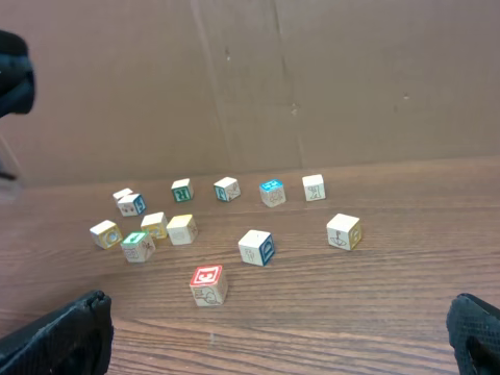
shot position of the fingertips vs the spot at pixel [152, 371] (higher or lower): Higher.
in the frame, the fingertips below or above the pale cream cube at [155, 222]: Below.
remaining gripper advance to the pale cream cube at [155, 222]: 36 centimeters.
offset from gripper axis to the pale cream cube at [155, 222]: Left 20 centimeters and down 18 centimeters.
